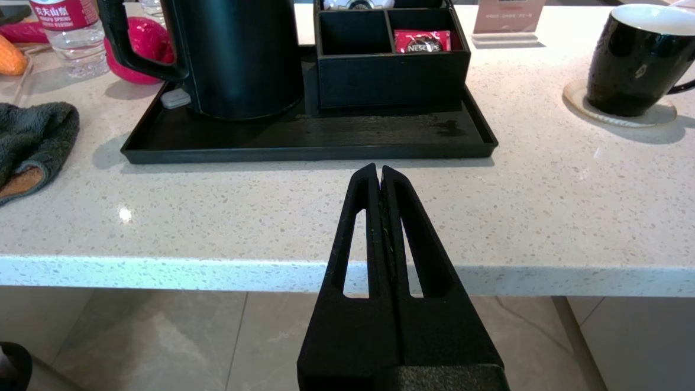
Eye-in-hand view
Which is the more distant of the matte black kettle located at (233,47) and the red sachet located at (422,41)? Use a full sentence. Looking at the matte black kettle located at (233,47) and the red sachet located at (422,41), the one further back is the red sachet.
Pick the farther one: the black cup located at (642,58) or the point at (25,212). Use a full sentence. Depth comparison of the black cup located at (642,58) and the point at (25,212): the farther is the black cup located at (642,58).
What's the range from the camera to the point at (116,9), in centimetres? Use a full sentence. Relative to the camera, the point at (116,9) sits at a depth of 32 cm.
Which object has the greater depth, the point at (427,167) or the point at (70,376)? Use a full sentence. Measured from the camera, the farther of the point at (427,167) and the point at (70,376) is the point at (70,376).
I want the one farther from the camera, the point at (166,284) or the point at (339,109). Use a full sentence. Of the two, the point at (166,284) and the point at (339,109), the farther is the point at (339,109).
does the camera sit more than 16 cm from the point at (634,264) Yes.
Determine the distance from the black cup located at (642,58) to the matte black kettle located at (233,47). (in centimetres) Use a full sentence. distance from the black cup located at (642,58) to the matte black kettle located at (233,47) is roughly 41 cm
